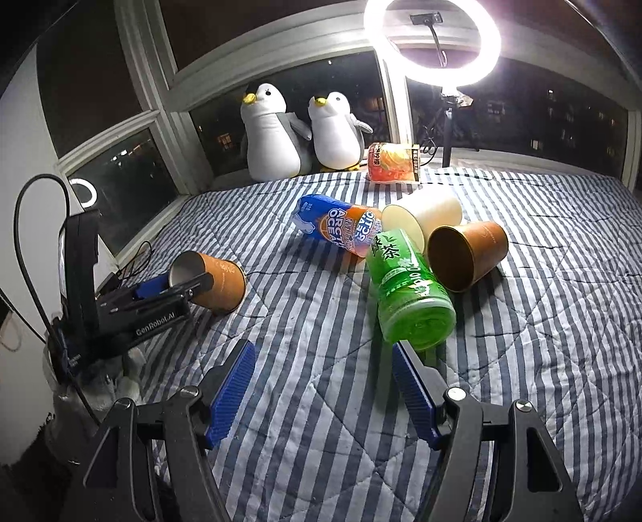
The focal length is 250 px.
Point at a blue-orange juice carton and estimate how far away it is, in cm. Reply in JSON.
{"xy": [348, 225], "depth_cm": 29.7}
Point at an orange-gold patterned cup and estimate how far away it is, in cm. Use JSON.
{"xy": [226, 294], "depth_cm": 28.9}
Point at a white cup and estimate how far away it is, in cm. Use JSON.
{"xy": [431, 207], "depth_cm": 27.1}
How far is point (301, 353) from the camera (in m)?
0.246
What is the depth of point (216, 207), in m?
0.599
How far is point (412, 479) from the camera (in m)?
0.135
